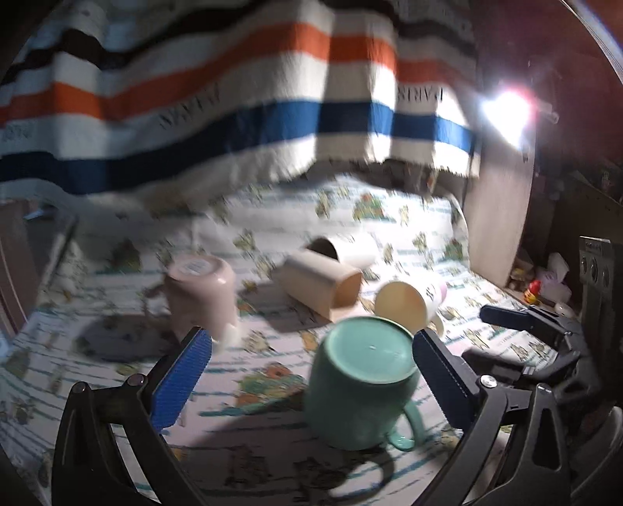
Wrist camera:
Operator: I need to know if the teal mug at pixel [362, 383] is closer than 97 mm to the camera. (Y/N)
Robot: N
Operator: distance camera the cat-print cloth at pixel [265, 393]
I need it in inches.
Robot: 8.0 in
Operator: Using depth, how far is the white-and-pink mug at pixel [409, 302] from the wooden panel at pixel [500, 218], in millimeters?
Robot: 405 mm
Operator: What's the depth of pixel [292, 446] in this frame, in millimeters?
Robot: 153 mm
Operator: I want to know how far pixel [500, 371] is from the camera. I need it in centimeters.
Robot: 9.7 cm
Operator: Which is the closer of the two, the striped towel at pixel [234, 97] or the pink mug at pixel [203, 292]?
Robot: the pink mug
